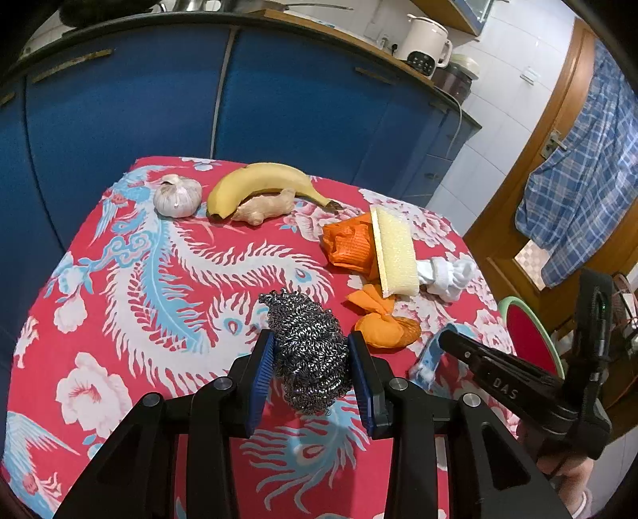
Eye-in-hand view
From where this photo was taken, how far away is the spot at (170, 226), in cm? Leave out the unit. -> 22.0
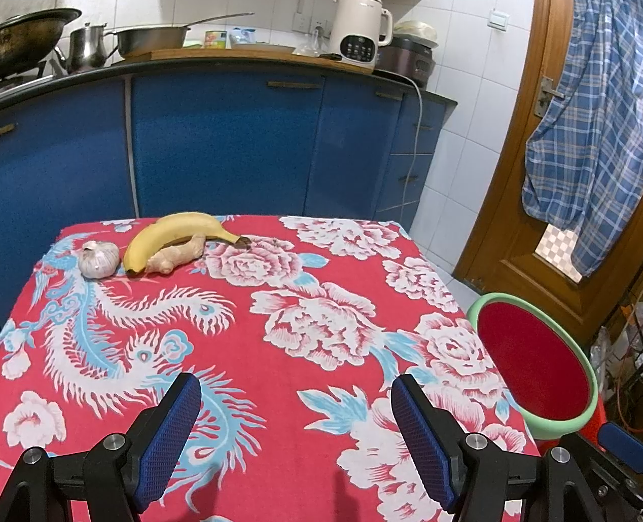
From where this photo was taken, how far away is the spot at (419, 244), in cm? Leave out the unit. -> 155.0
